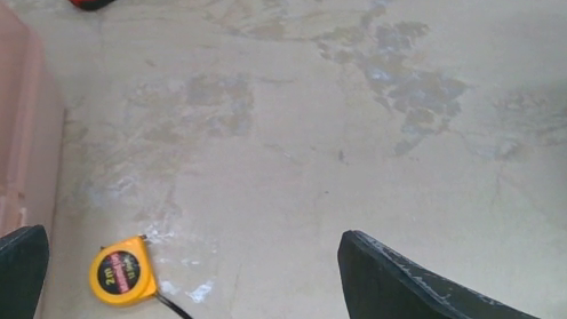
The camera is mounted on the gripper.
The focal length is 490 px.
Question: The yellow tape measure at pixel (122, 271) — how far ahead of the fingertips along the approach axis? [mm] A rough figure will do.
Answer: 140

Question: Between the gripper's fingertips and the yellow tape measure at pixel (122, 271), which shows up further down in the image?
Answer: the yellow tape measure at pixel (122, 271)

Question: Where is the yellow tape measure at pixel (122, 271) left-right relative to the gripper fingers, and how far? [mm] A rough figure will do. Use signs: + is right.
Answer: -78

